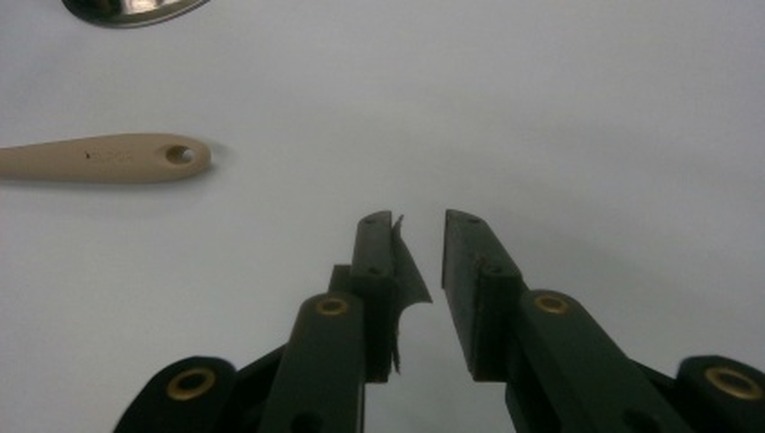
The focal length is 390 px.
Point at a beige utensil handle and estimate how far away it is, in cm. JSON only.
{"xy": [129, 157], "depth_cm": 18.6}
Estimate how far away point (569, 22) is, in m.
0.21
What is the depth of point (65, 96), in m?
0.23
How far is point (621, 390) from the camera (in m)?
0.05
